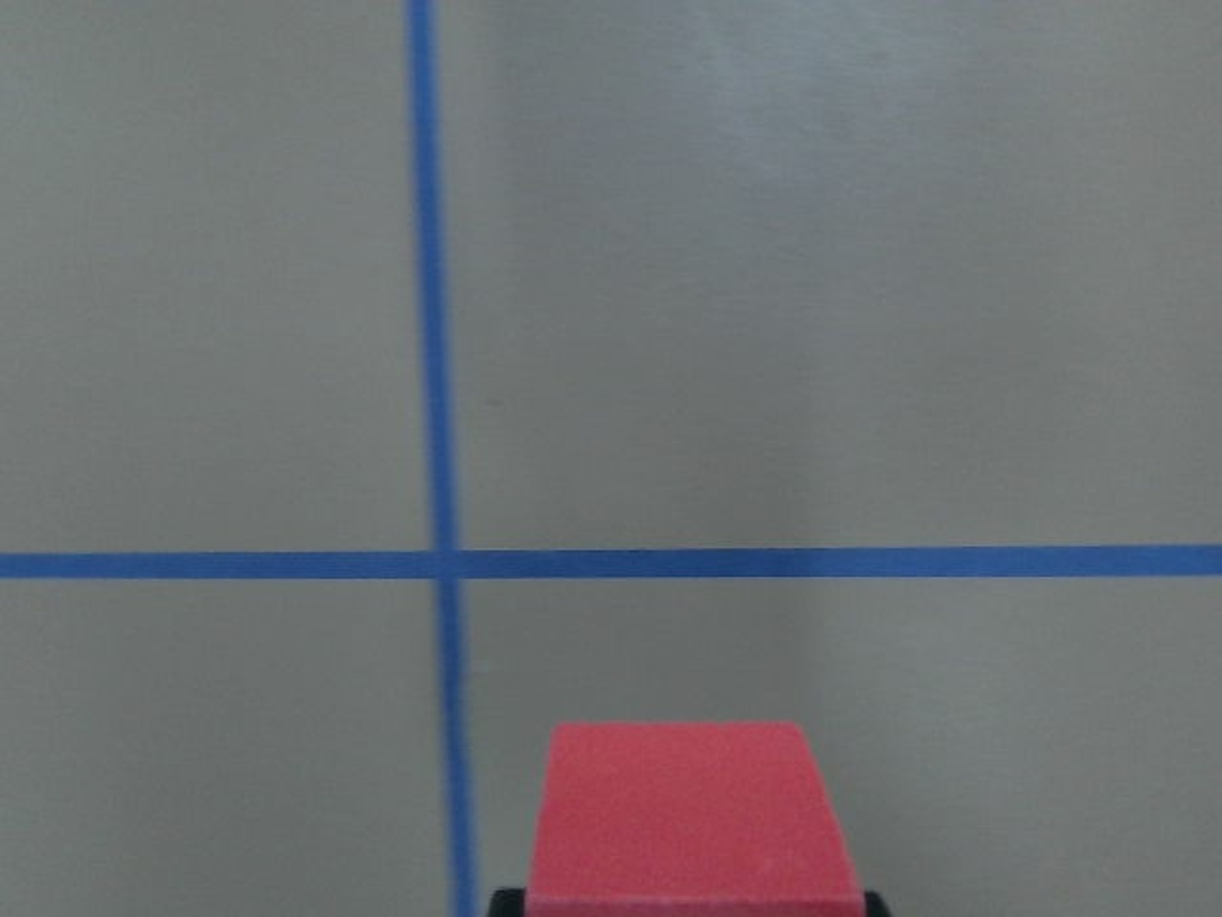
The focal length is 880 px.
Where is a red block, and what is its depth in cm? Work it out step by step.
Pixel: (669, 820)
Edges: (539, 819), (835, 819)
Span in the image = 835 - 539 = 296 px
Physical span: about 4.6 cm
Depth = focal length * physical span / span in the image = 880 * 4.6 / 296 = 13.7 cm
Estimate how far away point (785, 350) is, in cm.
29.8
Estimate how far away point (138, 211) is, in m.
0.333
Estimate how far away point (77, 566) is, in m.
0.341
